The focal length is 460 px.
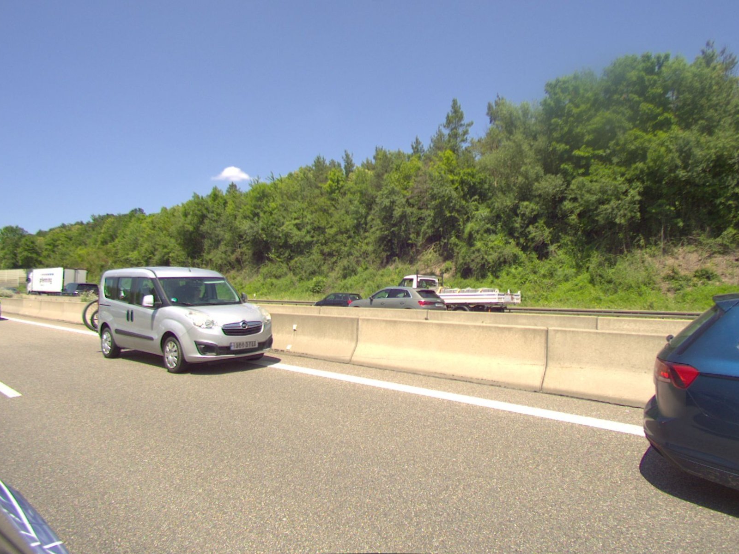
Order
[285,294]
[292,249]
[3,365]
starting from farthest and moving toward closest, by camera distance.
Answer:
[292,249] > [285,294] > [3,365]

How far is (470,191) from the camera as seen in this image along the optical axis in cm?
4151

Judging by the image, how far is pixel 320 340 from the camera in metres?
9.03

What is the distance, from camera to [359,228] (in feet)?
173

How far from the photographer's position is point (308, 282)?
5127 cm

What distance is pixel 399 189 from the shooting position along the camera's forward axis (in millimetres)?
45776

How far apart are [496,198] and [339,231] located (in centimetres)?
1910

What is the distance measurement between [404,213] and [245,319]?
118 ft

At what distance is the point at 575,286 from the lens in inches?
1221

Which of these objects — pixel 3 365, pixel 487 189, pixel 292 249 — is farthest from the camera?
pixel 292 249

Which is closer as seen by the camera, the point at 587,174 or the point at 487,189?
the point at 587,174

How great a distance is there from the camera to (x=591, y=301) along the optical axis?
2852 cm

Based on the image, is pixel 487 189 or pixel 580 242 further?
pixel 487 189

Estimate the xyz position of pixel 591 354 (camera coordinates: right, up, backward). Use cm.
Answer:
(278, -95, -572)

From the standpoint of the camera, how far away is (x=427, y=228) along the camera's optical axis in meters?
44.0

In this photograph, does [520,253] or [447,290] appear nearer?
[447,290]

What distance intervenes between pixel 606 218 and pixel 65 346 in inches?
1212

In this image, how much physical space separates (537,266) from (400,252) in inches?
644

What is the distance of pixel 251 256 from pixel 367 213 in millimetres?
19015

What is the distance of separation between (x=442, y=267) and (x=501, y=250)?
281 inches

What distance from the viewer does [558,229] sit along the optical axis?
3493 centimetres

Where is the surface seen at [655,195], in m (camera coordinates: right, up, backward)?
(19.65, 5.41, -31.18)

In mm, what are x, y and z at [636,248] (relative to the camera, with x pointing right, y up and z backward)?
(18833, 1932, -32012)
